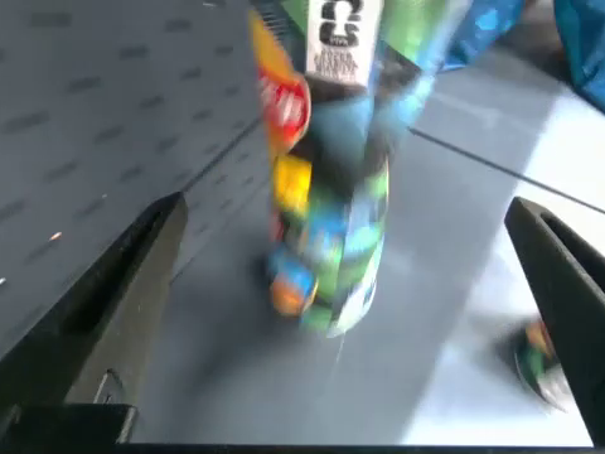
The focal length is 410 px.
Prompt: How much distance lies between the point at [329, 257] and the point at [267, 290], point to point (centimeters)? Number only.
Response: 9.5

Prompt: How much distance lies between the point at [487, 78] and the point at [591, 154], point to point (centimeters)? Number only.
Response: 12.1

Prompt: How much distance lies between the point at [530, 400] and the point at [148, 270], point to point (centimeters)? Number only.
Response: 22.3

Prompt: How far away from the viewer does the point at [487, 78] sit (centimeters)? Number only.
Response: 40.1

